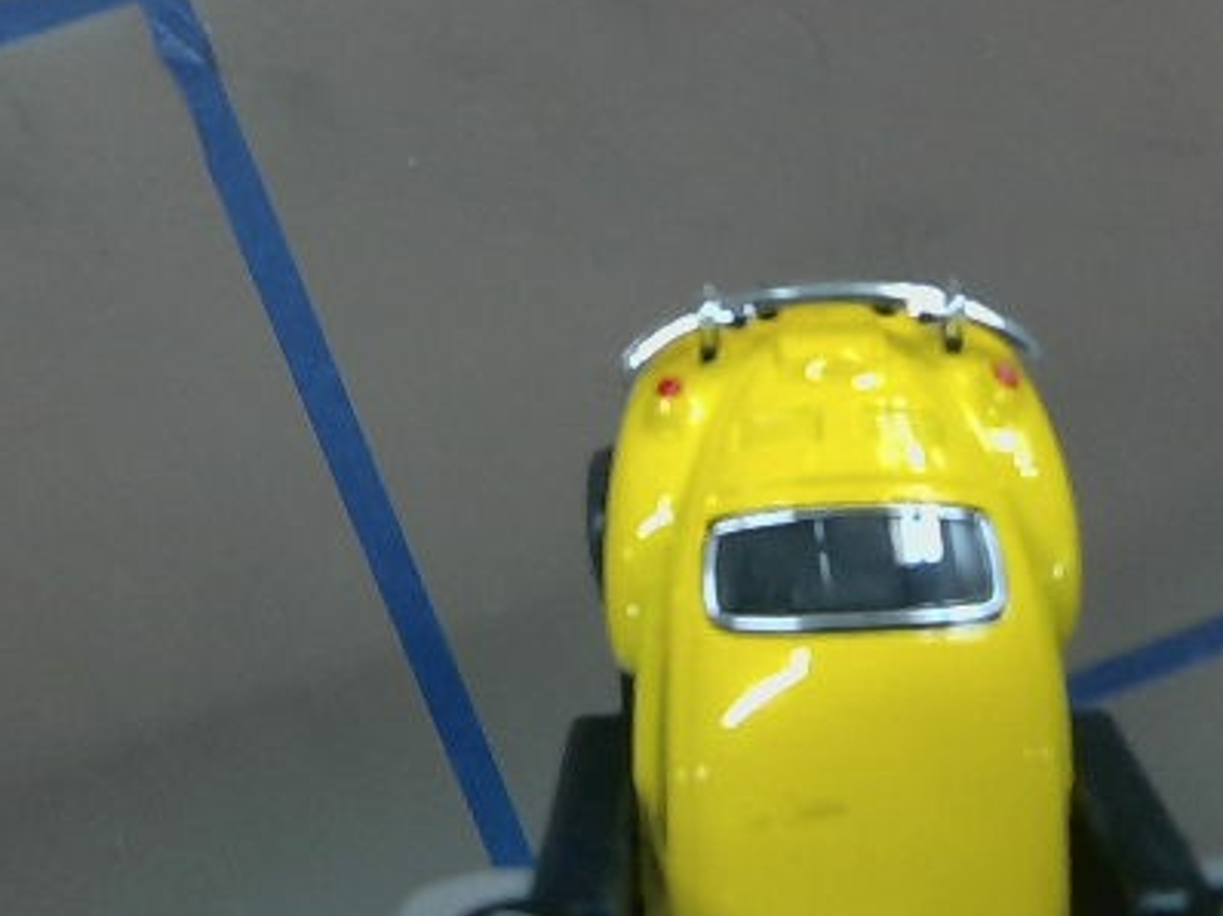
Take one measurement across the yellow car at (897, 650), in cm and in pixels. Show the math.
Actual size: about 4.5 cm
Endpoints: (613, 650), (1058, 650)
Apparent size = 1058 - 613 = 445 px
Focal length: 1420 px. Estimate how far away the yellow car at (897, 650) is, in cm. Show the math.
Distance = focal length * actual size / apparent size = 1420 * 4.5 / 445 = 14.4 cm
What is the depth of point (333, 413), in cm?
32.7
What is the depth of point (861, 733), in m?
0.125
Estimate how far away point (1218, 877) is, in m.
0.119
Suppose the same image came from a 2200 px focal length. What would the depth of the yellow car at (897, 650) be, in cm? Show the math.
Distance = focal length * actual size / apparent size = 2200 * 4.5 / 445 = 22.2 cm
